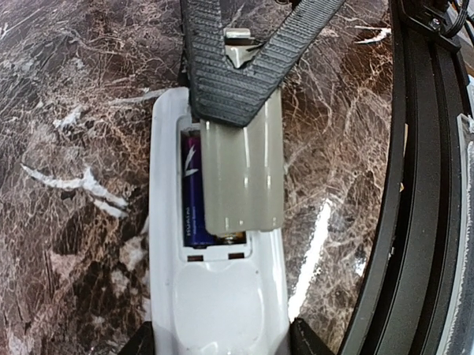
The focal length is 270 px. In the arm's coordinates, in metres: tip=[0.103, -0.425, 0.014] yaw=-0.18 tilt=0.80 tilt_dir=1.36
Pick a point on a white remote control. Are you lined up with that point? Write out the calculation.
White remote control: at (221, 315)
Going straight down, the gripper lands at: (224, 333)
Gap right in the image ≈ -0.001 m
Gap up in the image ≈ 0.008 m
Image right, in the arm's axes = (cos(yaw), sin(yaw)) = (cos(-0.18), sin(-0.18)) = (0.984, -0.179)
Image up, in the arm's axes = (-sin(yaw), cos(yaw)) = (0.179, 0.984)
Move = gap right · image right + gap up · image up = -0.001 · (0.984, -0.179) + 0.008 · (0.179, 0.984) = (0.000, 0.008) m
New position = tip + move = (0.103, -0.425) + (0.000, 0.008) = (0.103, -0.417) m
Length of the move = √(0.000² + 0.008²) = 0.008 m
Lined up (within 0.02 m)? 0.008 < 0.02, so yes
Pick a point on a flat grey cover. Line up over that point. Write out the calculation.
Flat grey cover: at (240, 177)
Going straight down, the gripper lands at: (224, 333)
Gap right in the image ≈ 0.004 m
Gap up in the image ≈ 0.046 m
Image right, in the arm's axes = (cos(yaw), sin(yaw)) = (cos(-0.18), sin(-0.18)) = (0.984, -0.179)
Image up, in the arm's axes = (-sin(yaw), cos(yaw)) = (0.179, 0.984)
Move = gap right · image right + gap up · image up = 0.004 · (0.984, -0.179) + 0.046 · (0.179, 0.984) = (0.012, 0.045) m
New position = tip + move = (0.103, -0.425) + (0.012, 0.045) = (0.115, -0.380) m
Length of the move = √(0.012² + 0.045²) = 0.047 m
Lined up already (within 0.02 m)? 0.047 ≥ 0.02, so no
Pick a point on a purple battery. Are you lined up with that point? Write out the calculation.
Purple battery: at (194, 197)
Going straight down, the gripper lands at: (224, 333)
Gap right in the image ≈ -0.010 m
Gap up in the image ≈ 0.049 m
Image right, in the arm's axes = (cos(yaw), sin(yaw)) = (cos(-0.18), sin(-0.18)) = (0.984, -0.179)
Image up, in the arm's axes = (-sin(yaw), cos(yaw)) = (0.179, 0.984)
Move = gap right · image right + gap up · image up = -0.010 · (0.984, -0.179) + 0.049 · (0.179, 0.984) = (-0.001, 0.050) m
New position = tip + move = (0.103, -0.425) + (-0.001, 0.050) = (0.102, -0.375) m
Length of the move = √((-0.001)² + 0.050²) = 0.050 m
Lined up (within 0.02 m)? 0.050 ≥ 0.02, so no
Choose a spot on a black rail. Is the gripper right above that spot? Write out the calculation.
Black rail: at (422, 197)
Going straight down, the gripper lands at: (224, 333)
Gap right in the image ≈ 0.108 m
Gap up in the image ≈ 0.054 m
Image right, in the arm's axes = (cos(yaw), sin(yaw)) = (cos(-0.18), sin(-0.18)) = (0.984, -0.179)
Image up, in the arm's axes = (-sin(yaw), cos(yaw)) = (0.179, 0.984)
Move = gap right · image right + gap up · image up = 0.108 · (0.984, -0.179) + 0.054 · (0.179, 0.984) = (0.116, 0.034) m
New position = tip + move = (0.103, -0.425) + (0.116, 0.034) = (0.219, -0.391) m
Length of the move = √(0.116² + 0.034²) = 0.121 m
Lined up (within 0.02 m)? 0.121 ≥ 0.02, so no
